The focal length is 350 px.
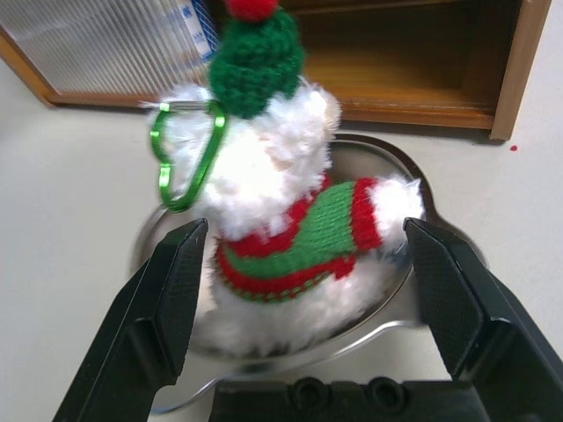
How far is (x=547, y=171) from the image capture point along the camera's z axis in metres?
0.194

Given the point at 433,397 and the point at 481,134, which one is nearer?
the point at 433,397

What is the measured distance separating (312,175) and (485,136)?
5.89 inches

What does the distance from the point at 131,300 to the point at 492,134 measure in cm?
23.1

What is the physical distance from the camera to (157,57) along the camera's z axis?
309 millimetres

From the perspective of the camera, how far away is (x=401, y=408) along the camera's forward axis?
0.198 ft

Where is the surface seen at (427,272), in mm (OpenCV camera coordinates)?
(42, 17, 94)

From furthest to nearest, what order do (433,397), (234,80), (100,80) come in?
(100,80), (234,80), (433,397)

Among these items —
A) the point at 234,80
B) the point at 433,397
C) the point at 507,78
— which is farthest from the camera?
the point at 507,78

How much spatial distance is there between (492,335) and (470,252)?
0.022 metres

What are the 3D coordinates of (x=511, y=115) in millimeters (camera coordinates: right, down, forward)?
(142, -57, 206)

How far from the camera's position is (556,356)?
0.061m

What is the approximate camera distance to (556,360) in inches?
2.38

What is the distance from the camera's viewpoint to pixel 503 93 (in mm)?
201

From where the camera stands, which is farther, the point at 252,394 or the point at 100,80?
the point at 100,80

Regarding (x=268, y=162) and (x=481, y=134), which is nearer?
(x=268, y=162)

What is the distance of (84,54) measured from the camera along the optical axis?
34.1cm

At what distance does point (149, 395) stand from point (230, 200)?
0.069 m

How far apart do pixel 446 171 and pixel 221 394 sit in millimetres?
199

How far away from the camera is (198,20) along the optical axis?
0.281 metres

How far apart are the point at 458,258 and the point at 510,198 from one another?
0.142 m

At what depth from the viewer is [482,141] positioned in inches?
8.69

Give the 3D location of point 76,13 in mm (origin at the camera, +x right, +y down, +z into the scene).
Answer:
(-174, -171, 299)
